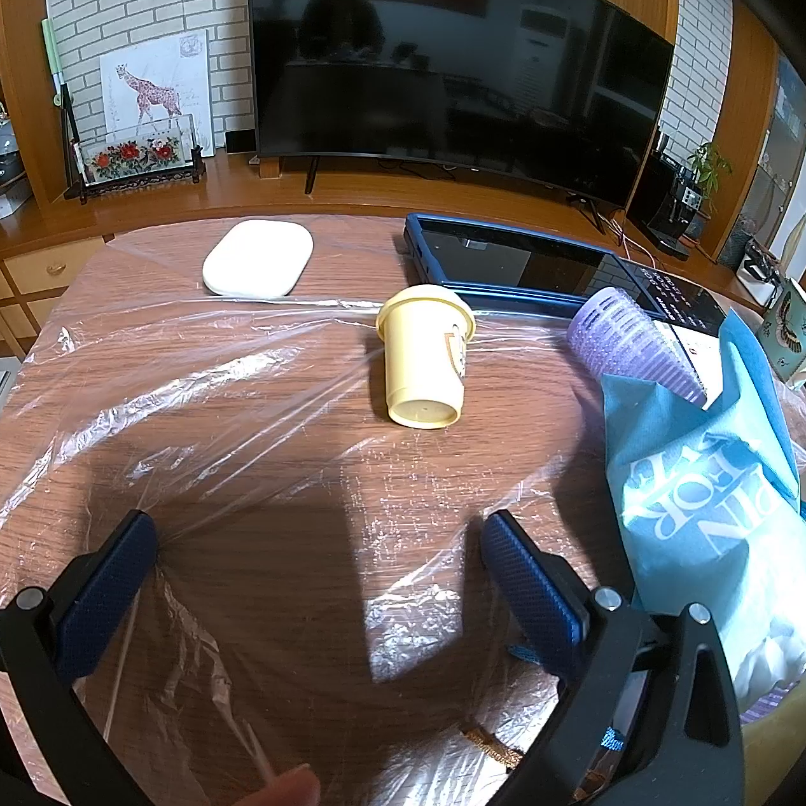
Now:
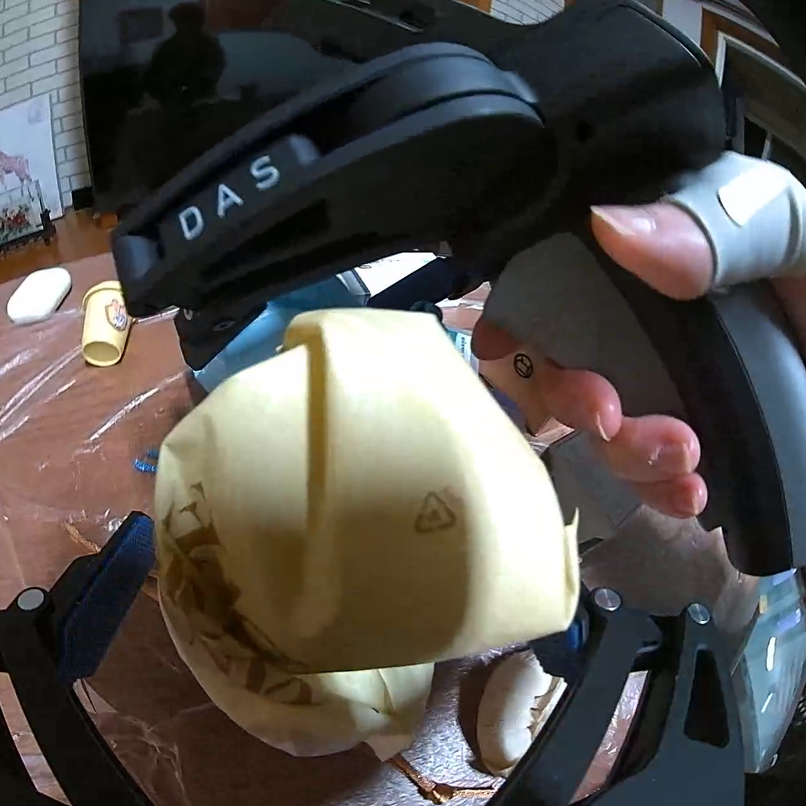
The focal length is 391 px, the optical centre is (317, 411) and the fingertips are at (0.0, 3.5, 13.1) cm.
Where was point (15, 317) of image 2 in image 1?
[218, 287]
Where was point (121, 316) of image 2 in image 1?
[463, 357]
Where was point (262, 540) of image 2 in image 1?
out of view
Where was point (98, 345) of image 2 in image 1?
[432, 404]
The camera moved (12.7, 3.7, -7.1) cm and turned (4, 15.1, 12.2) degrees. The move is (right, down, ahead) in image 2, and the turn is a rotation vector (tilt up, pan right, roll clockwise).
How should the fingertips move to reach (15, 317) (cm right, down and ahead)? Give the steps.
Same point in image 1: (218, 287)
Lens distortion: too large to triangulate
Depth ≈ 21.3 cm
Right of the camera ≈ -21.7 cm
Down from the camera ≈ -6.8 cm
Offset = (right, down, depth) − fingertips = (-21.7, -6.8, 21.3) − (0.0, 3.5, 13.1) = (-21.7, -10.3, 8.2) cm
Between the fingers? no
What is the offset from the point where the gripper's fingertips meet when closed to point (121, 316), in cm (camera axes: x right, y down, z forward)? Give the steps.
Same point in image 1: (463, 357)
Lens distortion: too large to triangulate
Depth ≈ 19.8 cm
Right of the camera ≈ -11.2 cm
Down from the camera ≈ -5.4 cm
Offset = (right, down, depth) − fingertips = (-11.2, -5.4, 19.8) − (0.0, 3.5, 13.1) = (-11.2, -8.9, 6.7) cm
Between the fingers? no
